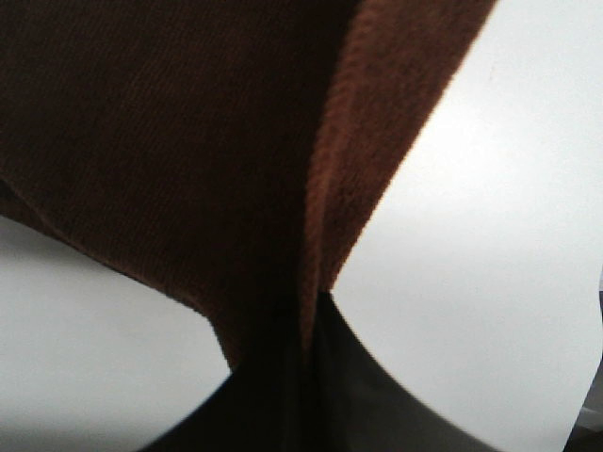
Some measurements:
Which one is deeper in the image, the spot at (568, 75) or the spot at (560, 396)? The spot at (560, 396)
What's the depth to the spot at (407, 330)? Around 204 mm
Tell me if the spot at (153, 404) is nearer to the camera than 410 mm. Answer yes or no. Yes
Of the spot at (25, 239) and the spot at (178, 354), is the latter farther from the camera? Answer yes or no. Yes
